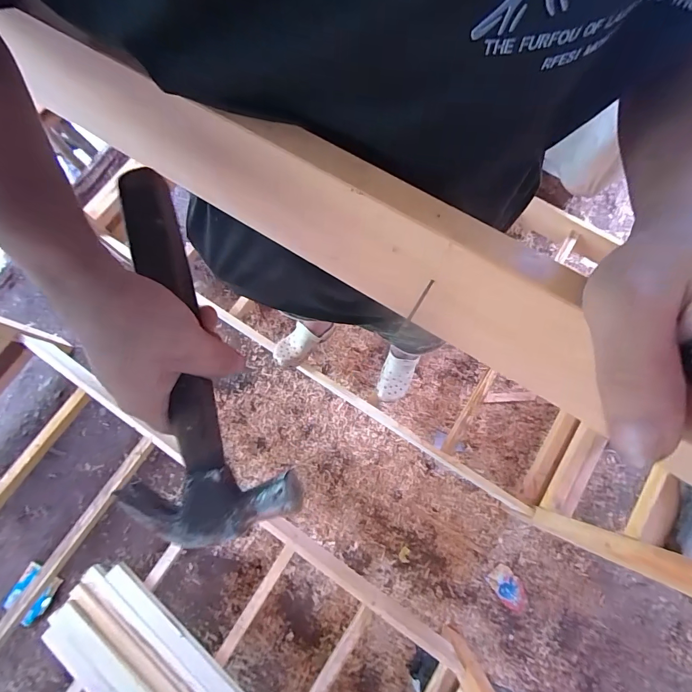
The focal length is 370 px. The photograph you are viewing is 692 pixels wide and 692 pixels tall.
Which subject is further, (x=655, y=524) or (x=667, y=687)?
(x=667, y=687)

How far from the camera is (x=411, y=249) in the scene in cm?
25.2

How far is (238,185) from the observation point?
32.7 centimetres

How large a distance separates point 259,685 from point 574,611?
3.727 ft

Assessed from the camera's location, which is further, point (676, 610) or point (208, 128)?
point (676, 610)

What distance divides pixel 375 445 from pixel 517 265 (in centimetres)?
133.9

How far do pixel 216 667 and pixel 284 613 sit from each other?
0.26m

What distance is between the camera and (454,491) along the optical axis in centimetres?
142.6

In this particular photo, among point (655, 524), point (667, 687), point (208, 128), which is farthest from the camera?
point (667, 687)

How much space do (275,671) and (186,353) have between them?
1.53m

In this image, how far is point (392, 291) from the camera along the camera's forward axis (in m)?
0.31

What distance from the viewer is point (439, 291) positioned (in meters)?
0.28

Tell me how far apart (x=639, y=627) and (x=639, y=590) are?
0.387 ft

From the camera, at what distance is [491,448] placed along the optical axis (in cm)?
145.4

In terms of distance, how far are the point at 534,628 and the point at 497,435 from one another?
2.194 ft

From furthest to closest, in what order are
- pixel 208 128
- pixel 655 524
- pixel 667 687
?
pixel 667 687, pixel 655 524, pixel 208 128

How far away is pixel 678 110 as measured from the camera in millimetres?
228

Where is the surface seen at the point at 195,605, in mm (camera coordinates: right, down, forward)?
(-543, 933, 1346)

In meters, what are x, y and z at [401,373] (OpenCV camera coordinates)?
(0.191, 0.094, 1.291)

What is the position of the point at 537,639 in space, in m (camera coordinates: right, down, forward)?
(0.673, 1.031, 1.316)

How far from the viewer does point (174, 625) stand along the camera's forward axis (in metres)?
1.14

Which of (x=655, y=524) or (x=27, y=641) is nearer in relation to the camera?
(x=655, y=524)

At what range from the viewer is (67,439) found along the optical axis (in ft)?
5.04
